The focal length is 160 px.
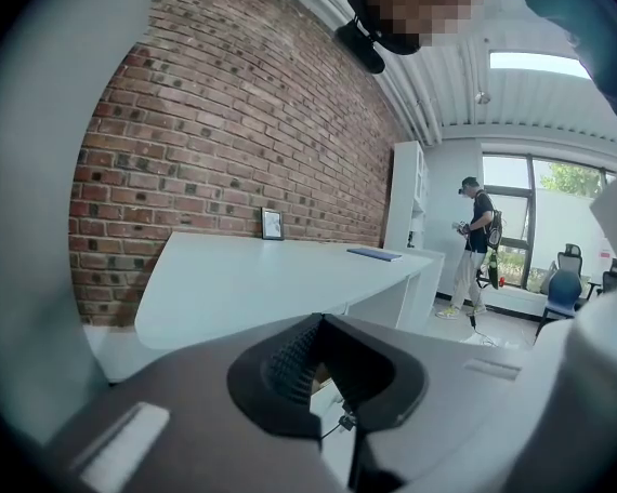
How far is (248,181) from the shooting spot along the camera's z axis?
658 mm

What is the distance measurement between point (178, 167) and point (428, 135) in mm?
2898

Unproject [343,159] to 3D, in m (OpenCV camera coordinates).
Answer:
(0.242, -0.611, 1.031)

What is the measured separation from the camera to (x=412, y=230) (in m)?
1.823

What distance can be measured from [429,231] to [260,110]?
258.5 centimetres

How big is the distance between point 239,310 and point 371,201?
4.813 feet

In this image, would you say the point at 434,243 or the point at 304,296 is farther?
the point at 434,243

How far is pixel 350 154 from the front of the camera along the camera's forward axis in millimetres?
1063

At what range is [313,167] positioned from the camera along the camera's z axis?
87.6 centimetres

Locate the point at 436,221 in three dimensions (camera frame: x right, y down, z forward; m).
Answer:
(1.917, -0.360, 2.013)

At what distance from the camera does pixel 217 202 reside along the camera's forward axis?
1.951 ft

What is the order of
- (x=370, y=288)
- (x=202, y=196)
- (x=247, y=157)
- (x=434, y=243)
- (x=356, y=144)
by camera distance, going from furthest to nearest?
(x=434, y=243), (x=356, y=144), (x=247, y=157), (x=202, y=196), (x=370, y=288)

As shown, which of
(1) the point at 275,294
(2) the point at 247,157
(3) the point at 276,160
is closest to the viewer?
(1) the point at 275,294

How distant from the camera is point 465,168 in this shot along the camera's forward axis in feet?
5.410

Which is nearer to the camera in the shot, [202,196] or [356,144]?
[202,196]

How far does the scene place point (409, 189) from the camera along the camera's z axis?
1361mm

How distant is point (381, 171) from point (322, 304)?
64.09 inches

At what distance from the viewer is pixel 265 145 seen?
666mm

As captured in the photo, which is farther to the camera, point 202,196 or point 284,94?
point 284,94

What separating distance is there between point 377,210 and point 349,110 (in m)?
0.924

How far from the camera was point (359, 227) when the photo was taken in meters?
1.324

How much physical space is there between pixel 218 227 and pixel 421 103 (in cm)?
240.7

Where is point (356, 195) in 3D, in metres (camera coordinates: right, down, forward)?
(0.378, -0.405, 1.208)
